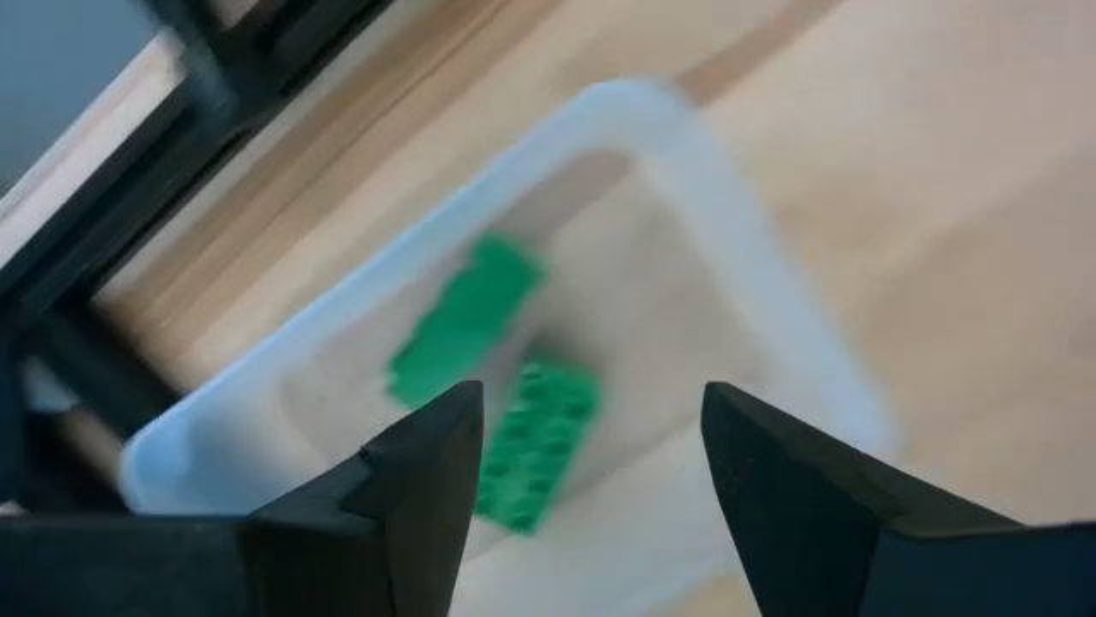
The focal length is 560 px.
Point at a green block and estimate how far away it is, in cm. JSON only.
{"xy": [545, 420], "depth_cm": 19.2}
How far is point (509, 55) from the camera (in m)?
0.185
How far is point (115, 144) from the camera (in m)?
0.181
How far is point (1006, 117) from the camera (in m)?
0.183
